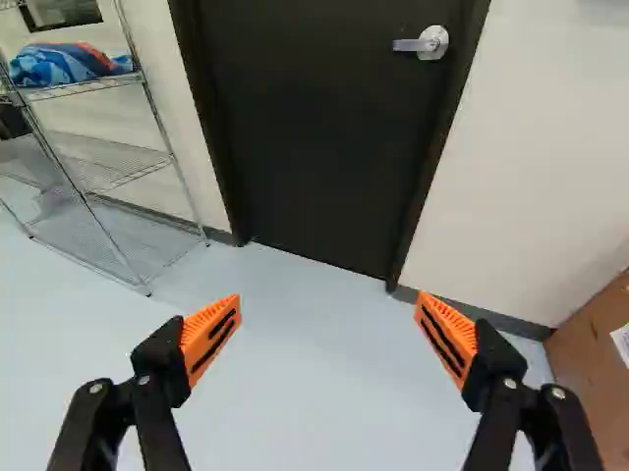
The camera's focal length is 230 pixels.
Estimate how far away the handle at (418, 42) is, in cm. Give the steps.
Real span ≈ 15.0 cm
Opposite edges: (393, 42), (448, 42)
Apparent span = 448 - 393 = 55 px
Distance = focal length · real span / apparent span = 230 · 15.0 / 55 = 62.7 cm
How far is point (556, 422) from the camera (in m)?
0.086
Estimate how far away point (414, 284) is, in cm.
108.7
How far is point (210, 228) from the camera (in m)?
1.444
